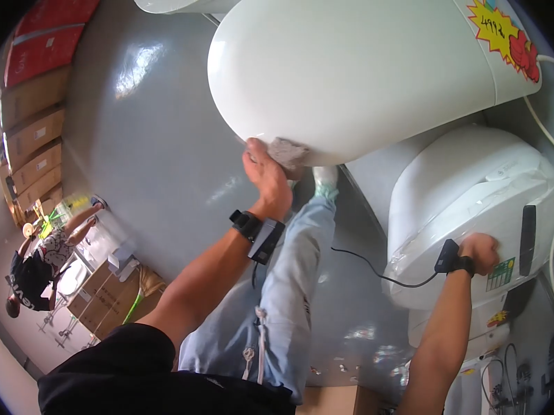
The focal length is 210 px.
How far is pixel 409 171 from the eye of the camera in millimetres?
637

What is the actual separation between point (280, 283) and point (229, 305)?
141 millimetres

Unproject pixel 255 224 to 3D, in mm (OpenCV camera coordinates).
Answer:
(-35, 27, 346)

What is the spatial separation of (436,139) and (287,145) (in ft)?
2.19

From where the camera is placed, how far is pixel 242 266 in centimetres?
34.6

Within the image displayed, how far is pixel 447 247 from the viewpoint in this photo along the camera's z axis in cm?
31.7

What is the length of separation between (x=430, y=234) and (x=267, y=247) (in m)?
0.39

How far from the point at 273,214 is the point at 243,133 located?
166mm

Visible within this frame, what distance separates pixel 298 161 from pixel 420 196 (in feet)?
1.27

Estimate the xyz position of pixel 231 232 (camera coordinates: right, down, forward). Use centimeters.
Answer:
(-7.6, 4.2, 34.6)

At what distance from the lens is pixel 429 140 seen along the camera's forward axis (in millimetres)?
609

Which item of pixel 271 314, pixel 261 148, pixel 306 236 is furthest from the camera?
pixel 306 236

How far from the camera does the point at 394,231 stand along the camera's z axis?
0.58m

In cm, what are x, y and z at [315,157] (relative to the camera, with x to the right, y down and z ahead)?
(6.8, -8.9, 37.2)

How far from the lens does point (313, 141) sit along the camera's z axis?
359 millimetres

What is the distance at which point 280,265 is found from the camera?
0.52 meters

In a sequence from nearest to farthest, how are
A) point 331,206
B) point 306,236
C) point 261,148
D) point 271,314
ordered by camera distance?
point 261,148, point 271,314, point 306,236, point 331,206

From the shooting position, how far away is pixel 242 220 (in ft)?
1.14

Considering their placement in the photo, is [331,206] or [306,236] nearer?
[306,236]

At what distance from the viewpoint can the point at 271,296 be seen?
479mm

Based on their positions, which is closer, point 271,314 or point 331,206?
point 271,314

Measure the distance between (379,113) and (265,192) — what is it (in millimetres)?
244
